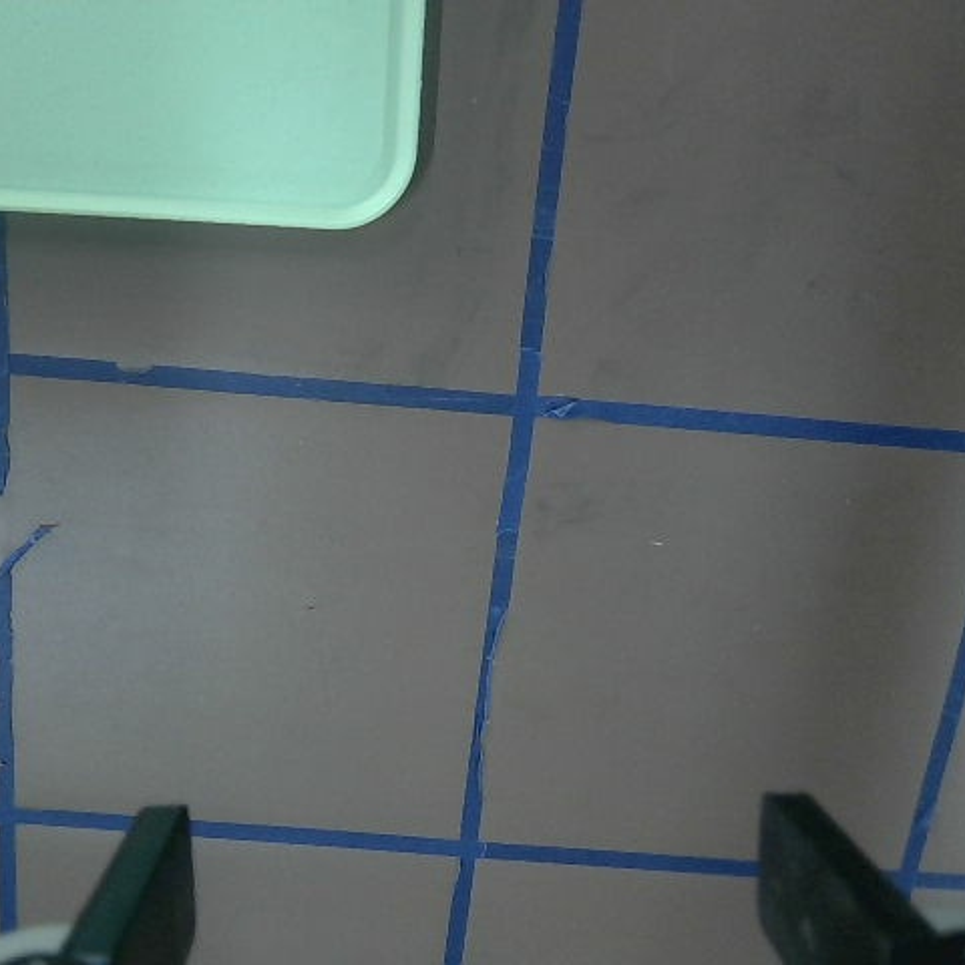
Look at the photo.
### State the lateral offset of the mint-green tray at column 256, row 111 with respect to the gripper tips.
Options: left by 3.0 inches | right by 3.0 inches
left by 3.0 inches

### If the end effector travels 4.4 inches straight along where it's pointed, does it stop short of the mint-green tray at column 256, row 111?
Options: No | Yes
Yes

